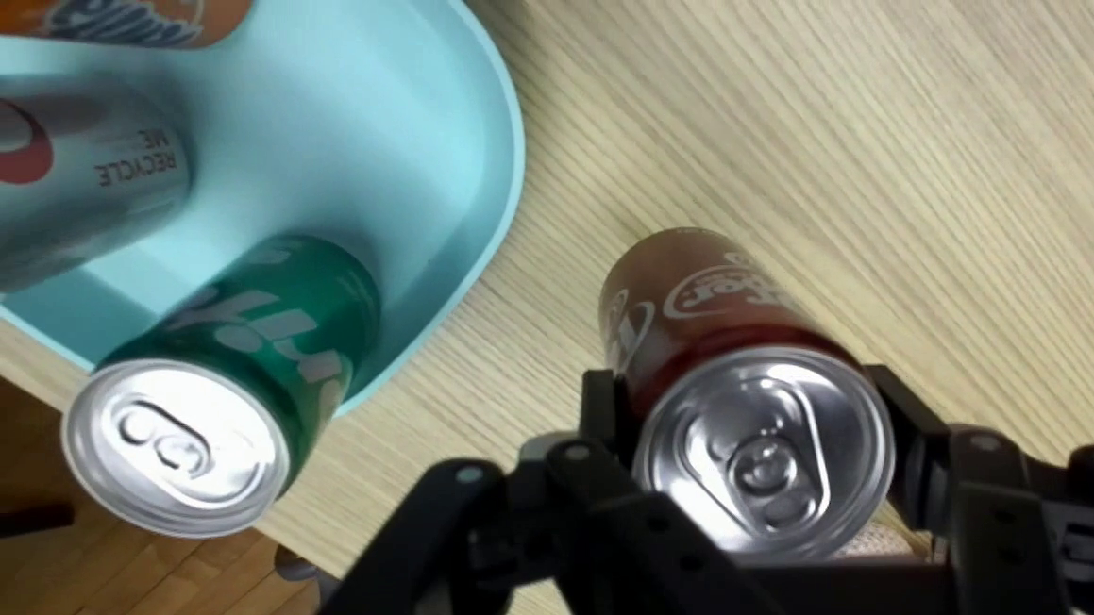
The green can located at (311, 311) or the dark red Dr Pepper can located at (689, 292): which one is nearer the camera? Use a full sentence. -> When the green can located at (311, 311) and the dark red Dr Pepper can located at (689, 292) are compared by distance to the camera, the closer is the dark red Dr Pepper can.
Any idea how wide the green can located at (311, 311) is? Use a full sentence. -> In reality, the green can located at (311, 311) is 5.3 cm wide.
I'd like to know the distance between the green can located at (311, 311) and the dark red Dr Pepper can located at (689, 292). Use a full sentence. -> The direct distance between the green can located at (311, 311) and the dark red Dr Pepper can located at (689, 292) works out to 12.8 cm.
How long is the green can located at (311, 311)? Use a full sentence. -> The true length of the green can located at (311, 311), not its pixel size, is 11.7 cm.
